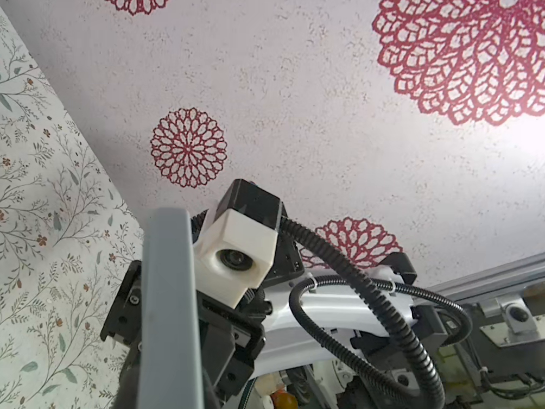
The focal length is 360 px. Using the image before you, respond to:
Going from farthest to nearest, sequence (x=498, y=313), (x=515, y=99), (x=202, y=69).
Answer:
(x=498, y=313) > (x=515, y=99) > (x=202, y=69)

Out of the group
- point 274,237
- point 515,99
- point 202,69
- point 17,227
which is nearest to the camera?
point 274,237

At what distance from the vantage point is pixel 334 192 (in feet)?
2.713

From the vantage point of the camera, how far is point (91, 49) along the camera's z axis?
0.683m

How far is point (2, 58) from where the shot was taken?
526 mm

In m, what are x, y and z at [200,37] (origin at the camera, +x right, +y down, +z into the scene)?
(-0.142, -0.307, 0.688)

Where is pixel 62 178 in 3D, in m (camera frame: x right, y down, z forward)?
(-0.362, -0.040, 0.565)

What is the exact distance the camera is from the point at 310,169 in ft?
2.639

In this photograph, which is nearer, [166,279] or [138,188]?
[166,279]

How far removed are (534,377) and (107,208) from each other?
0.774 m

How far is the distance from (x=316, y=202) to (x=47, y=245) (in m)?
0.548

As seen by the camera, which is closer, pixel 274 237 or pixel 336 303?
pixel 274 237

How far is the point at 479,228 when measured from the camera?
863mm

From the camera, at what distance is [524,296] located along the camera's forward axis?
0.909 m

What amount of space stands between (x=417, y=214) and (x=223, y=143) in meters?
0.412

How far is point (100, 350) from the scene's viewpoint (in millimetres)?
514

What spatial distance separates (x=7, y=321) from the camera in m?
0.384

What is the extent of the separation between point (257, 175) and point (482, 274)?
49.0cm

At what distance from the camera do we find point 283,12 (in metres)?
0.679

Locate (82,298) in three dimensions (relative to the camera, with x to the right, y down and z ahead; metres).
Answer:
(-0.290, 0.138, 0.516)

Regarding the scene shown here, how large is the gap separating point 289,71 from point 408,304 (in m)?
0.436

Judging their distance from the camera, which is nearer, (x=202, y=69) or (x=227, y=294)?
(x=227, y=294)

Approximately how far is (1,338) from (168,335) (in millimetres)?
439
